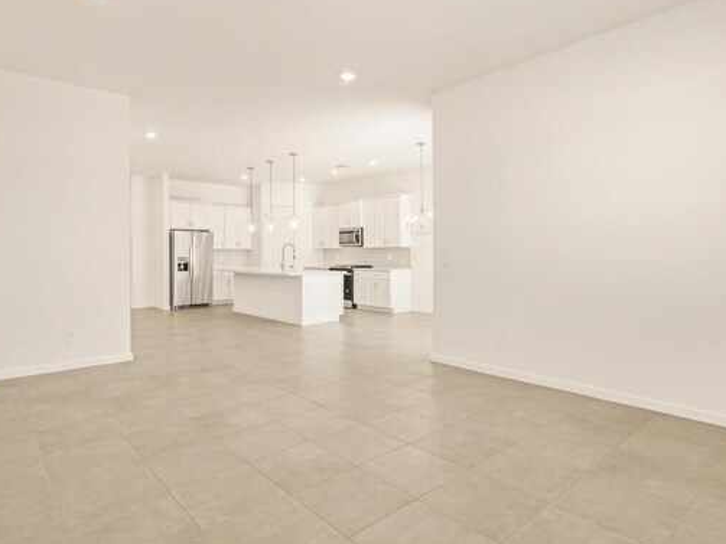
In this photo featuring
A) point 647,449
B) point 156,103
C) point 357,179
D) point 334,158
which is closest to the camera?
point 647,449

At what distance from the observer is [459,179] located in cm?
463

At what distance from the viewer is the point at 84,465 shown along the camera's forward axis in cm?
248

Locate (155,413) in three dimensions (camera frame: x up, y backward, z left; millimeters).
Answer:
(-1095, -3280, 1619)

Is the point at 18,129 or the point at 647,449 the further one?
the point at 18,129

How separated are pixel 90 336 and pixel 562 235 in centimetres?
497

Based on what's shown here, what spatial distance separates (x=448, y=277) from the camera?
473 centimetres

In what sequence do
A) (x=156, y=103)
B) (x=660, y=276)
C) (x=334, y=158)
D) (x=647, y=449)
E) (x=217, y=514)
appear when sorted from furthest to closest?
(x=334, y=158) → (x=156, y=103) → (x=660, y=276) → (x=647, y=449) → (x=217, y=514)

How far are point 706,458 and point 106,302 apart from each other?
17.8 ft

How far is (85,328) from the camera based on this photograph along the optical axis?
15.0 ft

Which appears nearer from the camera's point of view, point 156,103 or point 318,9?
point 318,9

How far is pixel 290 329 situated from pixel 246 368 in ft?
7.86

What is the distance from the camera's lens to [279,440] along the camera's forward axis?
9.29ft

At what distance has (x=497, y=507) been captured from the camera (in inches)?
83.9

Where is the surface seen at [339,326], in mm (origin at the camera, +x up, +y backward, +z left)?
(-929, -7272, 404)

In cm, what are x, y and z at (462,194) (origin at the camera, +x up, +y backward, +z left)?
(85, -461, -108)

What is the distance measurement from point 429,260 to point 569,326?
5.11 m

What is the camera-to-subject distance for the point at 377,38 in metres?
3.57

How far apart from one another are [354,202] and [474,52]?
625cm

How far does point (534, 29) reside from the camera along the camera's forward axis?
348 cm

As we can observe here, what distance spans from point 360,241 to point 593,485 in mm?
7840

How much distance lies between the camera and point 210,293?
9.95 metres

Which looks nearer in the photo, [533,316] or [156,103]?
[533,316]
